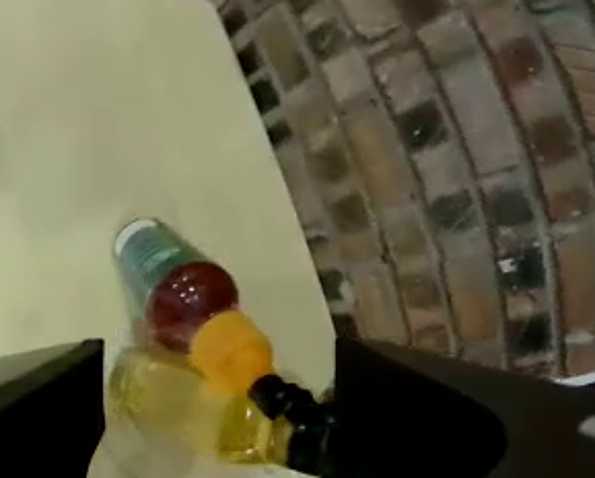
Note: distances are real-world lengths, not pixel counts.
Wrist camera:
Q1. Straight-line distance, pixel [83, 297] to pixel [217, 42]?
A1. My estimate is 38.4 cm.

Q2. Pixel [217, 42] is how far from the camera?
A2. Its depth is about 38.1 cm.

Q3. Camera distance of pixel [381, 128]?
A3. 35.4 cm.

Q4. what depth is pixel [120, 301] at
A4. Depth: 21.8 cm.

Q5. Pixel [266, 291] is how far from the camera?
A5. Somewhere near 36.4 cm.

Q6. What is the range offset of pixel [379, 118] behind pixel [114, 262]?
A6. Roughly 13.1 cm farther from the camera.

